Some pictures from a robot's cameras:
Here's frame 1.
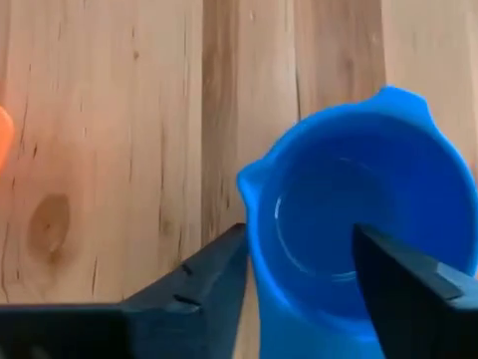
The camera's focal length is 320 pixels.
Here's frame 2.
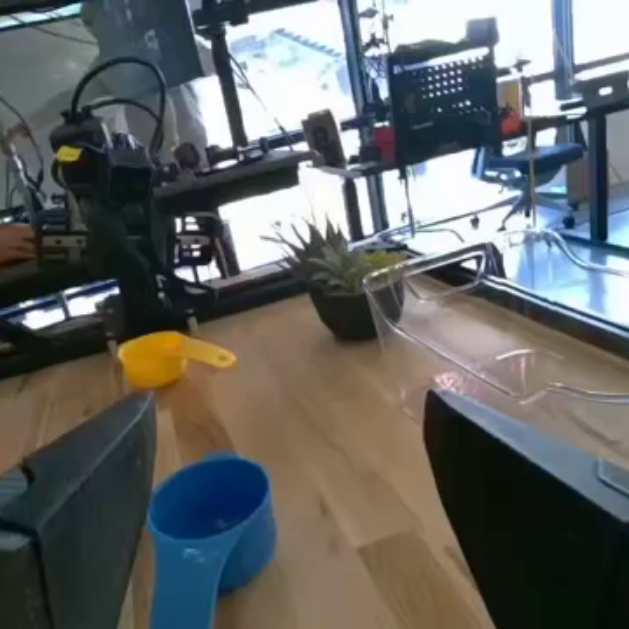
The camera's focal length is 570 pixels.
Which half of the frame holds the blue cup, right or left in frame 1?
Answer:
right
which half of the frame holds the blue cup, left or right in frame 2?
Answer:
left
